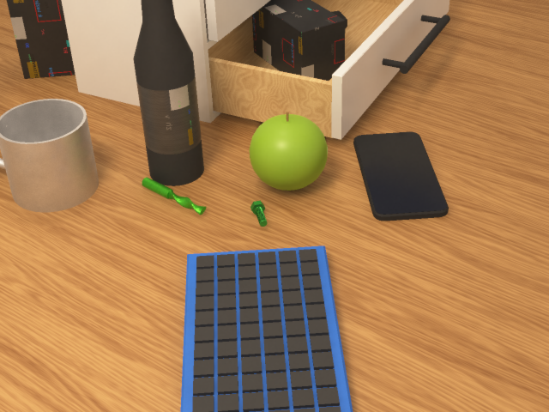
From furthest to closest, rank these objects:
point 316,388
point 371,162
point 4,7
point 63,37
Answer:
point 4,7 > point 63,37 > point 371,162 > point 316,388

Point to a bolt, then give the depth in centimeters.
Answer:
(259,212), 86.1 centimeters

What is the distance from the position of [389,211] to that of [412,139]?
14.2cm

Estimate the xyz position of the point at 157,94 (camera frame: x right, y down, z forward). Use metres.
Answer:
(-0.117, -0.111, 0.858)

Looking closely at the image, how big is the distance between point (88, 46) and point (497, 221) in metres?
0.535

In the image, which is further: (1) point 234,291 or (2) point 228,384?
(1) point 234,291

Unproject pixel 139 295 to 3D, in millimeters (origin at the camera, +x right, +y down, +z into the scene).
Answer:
(-123, 81, 779)

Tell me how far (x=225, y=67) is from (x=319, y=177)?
0.179 metres

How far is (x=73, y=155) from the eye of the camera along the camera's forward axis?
2.848ft

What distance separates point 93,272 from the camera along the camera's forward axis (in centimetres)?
80.8

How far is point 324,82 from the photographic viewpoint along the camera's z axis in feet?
3.088

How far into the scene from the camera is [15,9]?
3.550 feet

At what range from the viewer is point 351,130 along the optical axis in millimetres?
1004

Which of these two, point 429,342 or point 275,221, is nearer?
point 429,342

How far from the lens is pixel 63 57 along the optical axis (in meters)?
1.126

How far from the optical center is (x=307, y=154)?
0.862 m

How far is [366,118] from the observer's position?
3.358 ft

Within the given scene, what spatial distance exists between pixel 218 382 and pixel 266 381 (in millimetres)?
37
